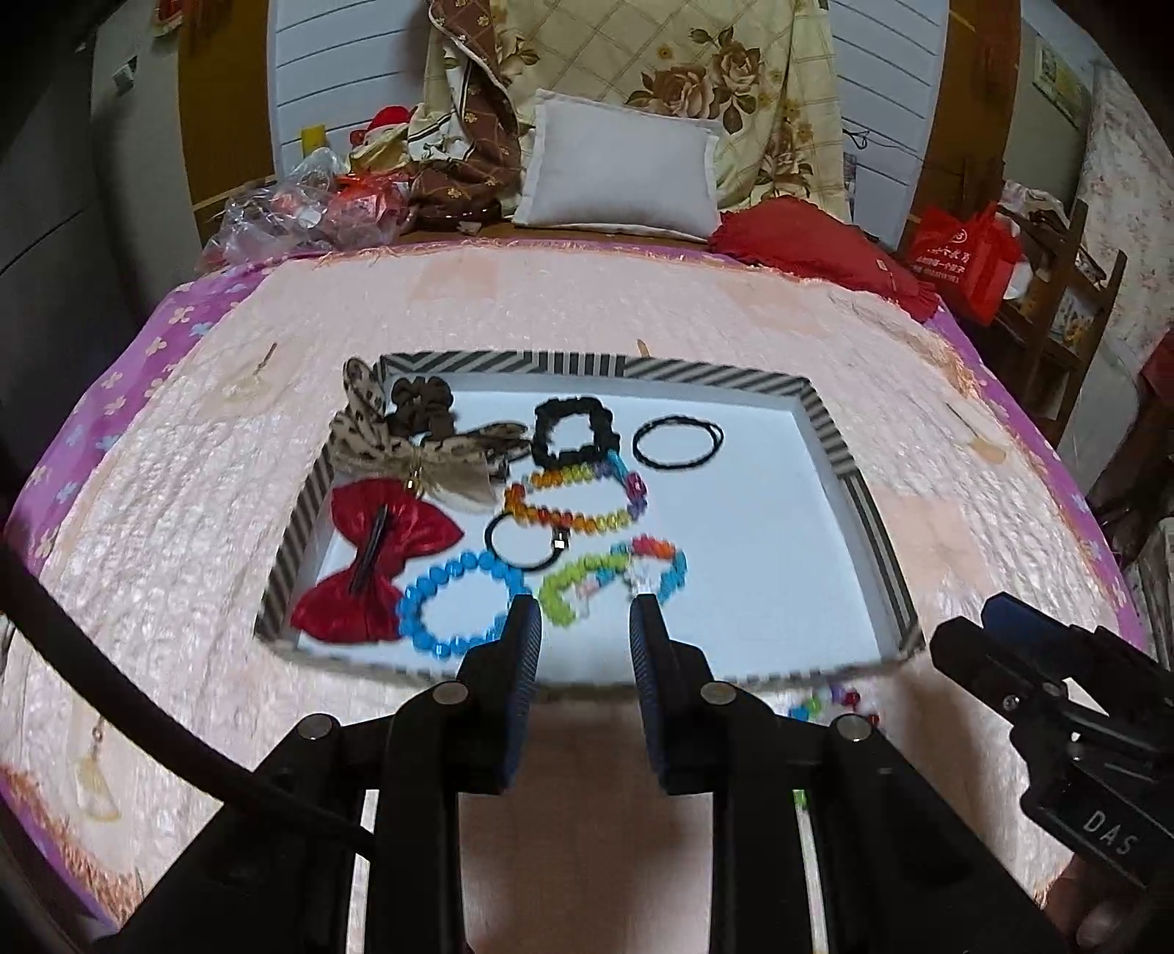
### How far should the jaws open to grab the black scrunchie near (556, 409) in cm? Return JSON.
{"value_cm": 5.2}

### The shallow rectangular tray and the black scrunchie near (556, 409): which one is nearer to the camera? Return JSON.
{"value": "shallow rectangular tray"}

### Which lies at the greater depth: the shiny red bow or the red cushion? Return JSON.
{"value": "red cushion"}

